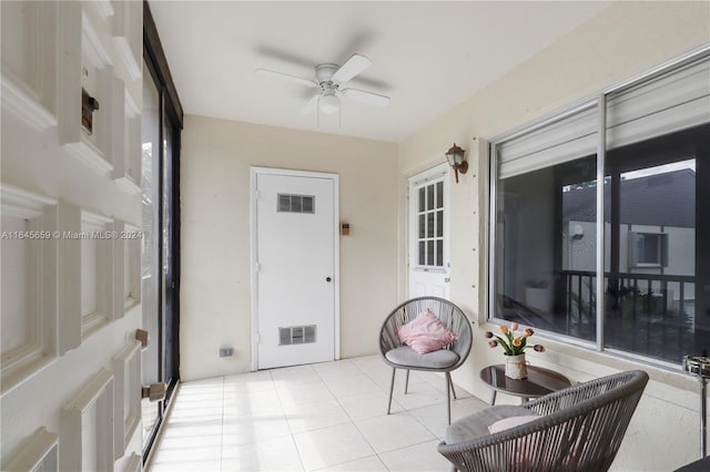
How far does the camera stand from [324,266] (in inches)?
144

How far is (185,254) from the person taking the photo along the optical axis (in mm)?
3170

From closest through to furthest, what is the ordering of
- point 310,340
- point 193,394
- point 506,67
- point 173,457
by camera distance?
point 173,457 < point 506,67 < point 193,394 < point 310,340

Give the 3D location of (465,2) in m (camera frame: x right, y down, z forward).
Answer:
(0.60, -1.27, 1.77)

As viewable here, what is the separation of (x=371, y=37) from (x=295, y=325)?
2.78 metres

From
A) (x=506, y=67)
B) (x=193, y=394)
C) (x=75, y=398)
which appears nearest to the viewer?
(x=75, y=398)

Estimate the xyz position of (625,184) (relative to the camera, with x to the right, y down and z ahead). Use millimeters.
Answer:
(1511, -289, 1824)

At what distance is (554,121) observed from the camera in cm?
225

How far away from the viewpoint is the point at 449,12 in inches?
72.7

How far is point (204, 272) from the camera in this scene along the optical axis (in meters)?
3.23

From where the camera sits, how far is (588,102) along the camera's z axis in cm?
199

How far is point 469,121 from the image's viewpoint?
2869mm

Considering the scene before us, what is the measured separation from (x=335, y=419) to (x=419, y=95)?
2725 mm

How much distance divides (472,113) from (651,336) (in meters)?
2.03

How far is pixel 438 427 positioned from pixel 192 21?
3.06m

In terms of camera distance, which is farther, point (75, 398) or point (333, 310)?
point (333, 310)

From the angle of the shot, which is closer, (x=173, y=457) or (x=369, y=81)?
(x=173, y=457)

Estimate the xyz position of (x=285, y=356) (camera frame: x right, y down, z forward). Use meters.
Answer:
(-0.74, 1.29, 3.49)

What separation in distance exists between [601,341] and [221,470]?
7.62ft

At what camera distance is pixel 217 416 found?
2.48 meters

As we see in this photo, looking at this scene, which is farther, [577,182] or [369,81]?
[369,81]

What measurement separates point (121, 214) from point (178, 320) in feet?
9.23

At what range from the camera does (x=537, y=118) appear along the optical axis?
2.27 meters
